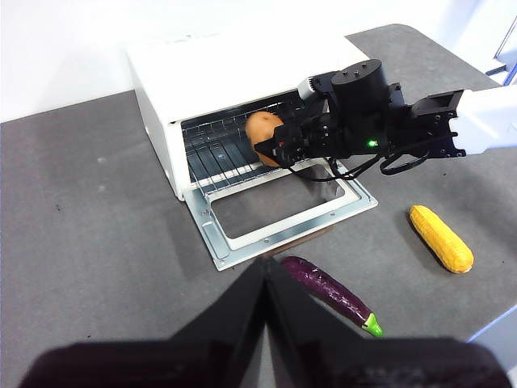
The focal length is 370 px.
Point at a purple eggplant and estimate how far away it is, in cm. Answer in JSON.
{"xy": [317, 280], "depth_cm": 52.7}
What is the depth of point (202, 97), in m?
0.509
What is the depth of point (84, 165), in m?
0.692
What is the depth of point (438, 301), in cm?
55.7
